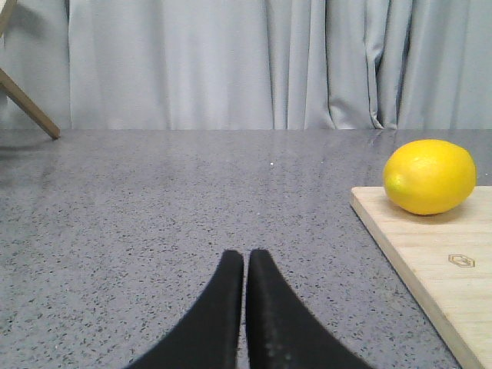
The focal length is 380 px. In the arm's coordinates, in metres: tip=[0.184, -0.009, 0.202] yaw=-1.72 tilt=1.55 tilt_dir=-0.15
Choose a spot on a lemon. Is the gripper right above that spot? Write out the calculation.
Lemon: pixel (430, 176)
Going straight down, the gripper lands: below the picture
Offset right in the picture ≈ 0.148 m
Offset up in the picture ≈ 0.181 m
Picture right, in the arm's axes = (cos(yaw), sin(yaw)) = (cos(-1.72), sin(-1.72)) = (-0.149, -0.989)
Picture up, in the arm's axes = (-sin(yaw), cos(yaw)) = (0.989, -0.149)
Move = offset right × picture right + offset up × picture up = 0.148 × (-0.149, -0.989) + 0.181 × (0.989, -0.149) = (0.157, -0.173) m
Goal = tip + move = (0.184, -0.009) + (0.157, -0.173) = (0.341, -0.182) m
Distance to move = √(0.157² + (-0.173)²) = 0.234 m
Lined up (within 0.02 m)? 0.234 ≥ 0.02, so no
